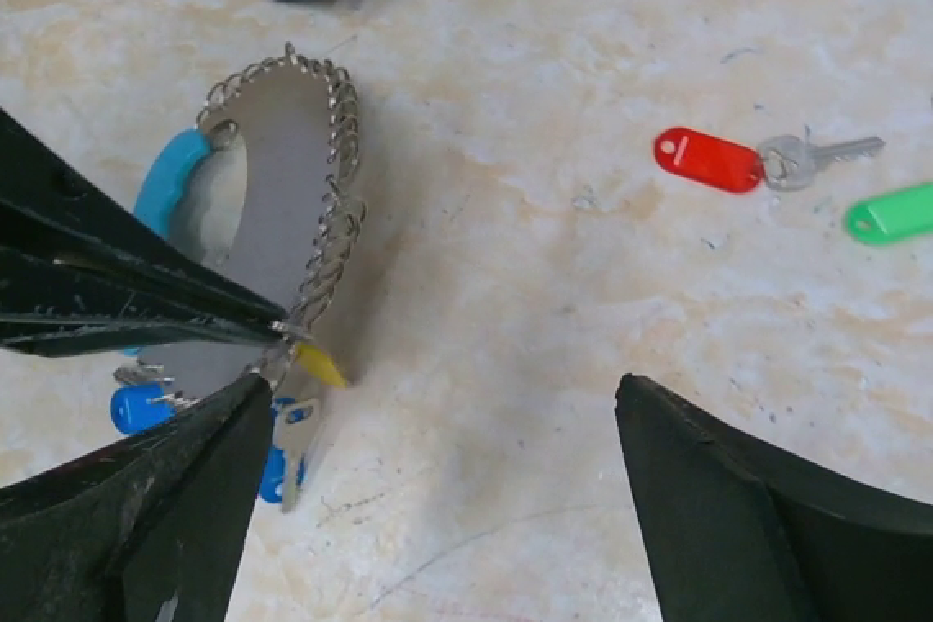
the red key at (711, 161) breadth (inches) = 0.9
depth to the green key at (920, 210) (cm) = 26.5
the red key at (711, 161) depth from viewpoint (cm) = 28.5
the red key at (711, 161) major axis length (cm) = 4.9
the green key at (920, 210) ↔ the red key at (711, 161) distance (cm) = 8.7
